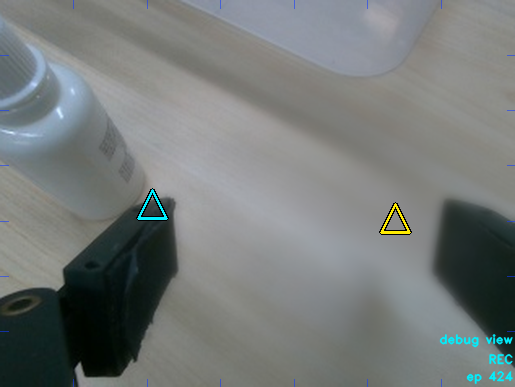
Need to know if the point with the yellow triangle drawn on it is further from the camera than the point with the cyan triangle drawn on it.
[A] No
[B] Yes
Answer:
[B] Yes
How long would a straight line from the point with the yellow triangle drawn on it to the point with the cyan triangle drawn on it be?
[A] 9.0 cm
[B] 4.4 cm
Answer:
[A] 9.0 cm
